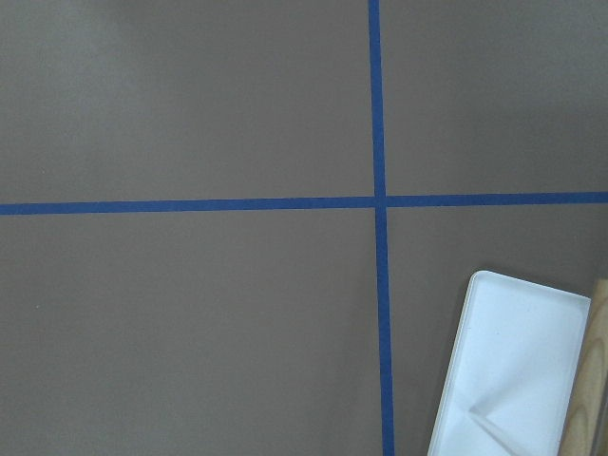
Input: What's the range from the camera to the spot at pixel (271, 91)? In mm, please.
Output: Around 407 mm.
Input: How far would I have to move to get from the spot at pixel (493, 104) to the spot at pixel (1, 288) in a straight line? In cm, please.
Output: About 48 cm.
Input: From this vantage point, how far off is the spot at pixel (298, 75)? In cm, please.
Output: 41 cm from the camera.
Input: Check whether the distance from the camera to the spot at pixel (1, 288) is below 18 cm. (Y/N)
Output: N
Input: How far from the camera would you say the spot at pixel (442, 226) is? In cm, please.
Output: Its depth is about 39 cm.
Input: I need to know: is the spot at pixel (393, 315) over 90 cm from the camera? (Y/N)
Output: N
